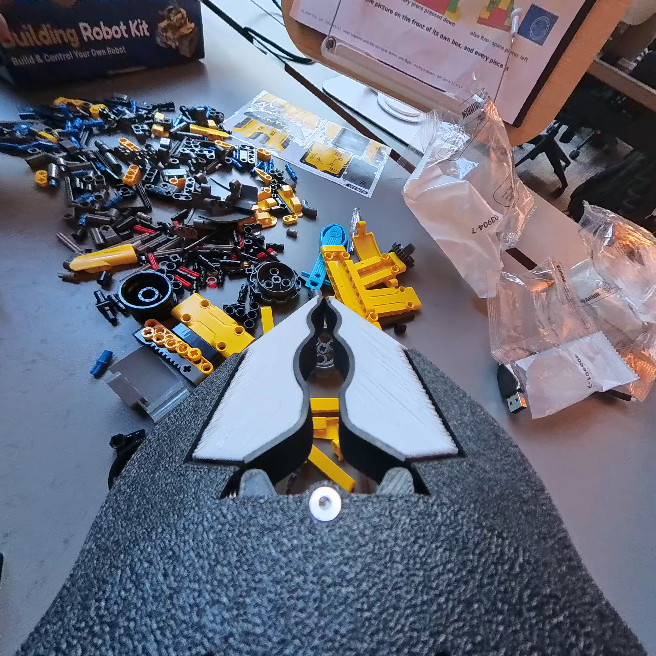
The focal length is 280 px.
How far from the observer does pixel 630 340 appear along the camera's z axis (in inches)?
10.44

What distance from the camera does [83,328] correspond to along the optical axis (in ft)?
0.582

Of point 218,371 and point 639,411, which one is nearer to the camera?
point 218,371

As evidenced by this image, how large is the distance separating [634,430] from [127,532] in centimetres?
36.4

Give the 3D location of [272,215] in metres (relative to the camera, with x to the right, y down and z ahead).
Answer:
(-0.054, -0.109, 0.266)

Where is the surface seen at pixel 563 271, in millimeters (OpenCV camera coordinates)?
(222, -53, 259)

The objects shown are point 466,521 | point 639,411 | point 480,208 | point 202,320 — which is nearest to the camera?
point 466,521

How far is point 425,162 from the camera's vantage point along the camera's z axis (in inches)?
8.57

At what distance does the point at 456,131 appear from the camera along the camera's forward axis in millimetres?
243

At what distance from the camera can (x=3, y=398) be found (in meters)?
0.150

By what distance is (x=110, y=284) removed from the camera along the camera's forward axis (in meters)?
0.196

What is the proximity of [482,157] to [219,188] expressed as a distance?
239mm

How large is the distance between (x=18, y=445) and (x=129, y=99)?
0.349 m

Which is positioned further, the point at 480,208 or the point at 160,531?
the point at 480,208

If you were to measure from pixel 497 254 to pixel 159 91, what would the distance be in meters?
0.411

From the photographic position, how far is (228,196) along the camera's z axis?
0.799ft

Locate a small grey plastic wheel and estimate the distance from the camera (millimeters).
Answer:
(325, 351), 193 millimeters

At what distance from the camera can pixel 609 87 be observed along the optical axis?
3.334 ft

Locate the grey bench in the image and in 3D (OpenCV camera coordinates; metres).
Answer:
[42,408], at (-0.158, 0.045, 0.152)
